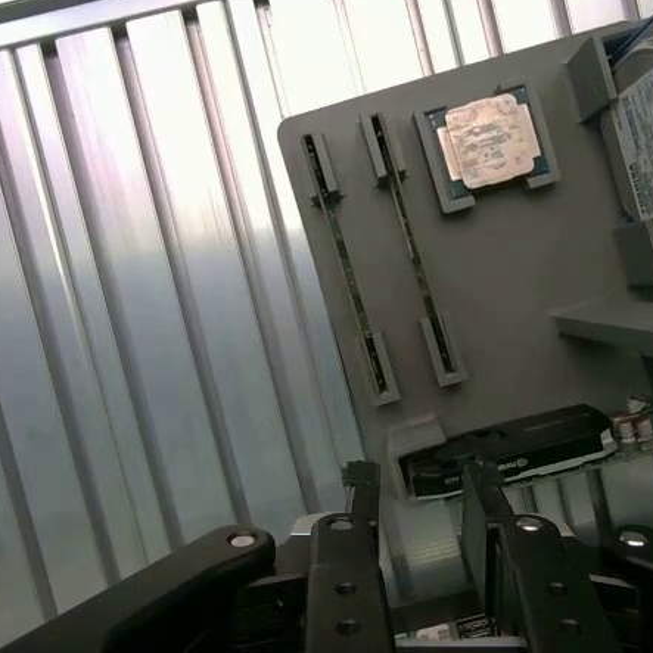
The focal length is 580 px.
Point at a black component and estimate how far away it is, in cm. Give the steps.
Position in the image: (524, 447)
Edges: (406, 479), (609, 425)
Size in the image = √((609 − 406)² + (479 − 425)²) = 210 px
Real size ≈ 9.1 cm
Distance from the camera = focal length × real size / size in the image = 580 × 9.1 / 210 = 25.1 cm
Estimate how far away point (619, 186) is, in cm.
30.6
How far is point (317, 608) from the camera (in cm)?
7.9
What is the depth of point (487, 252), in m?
0.313
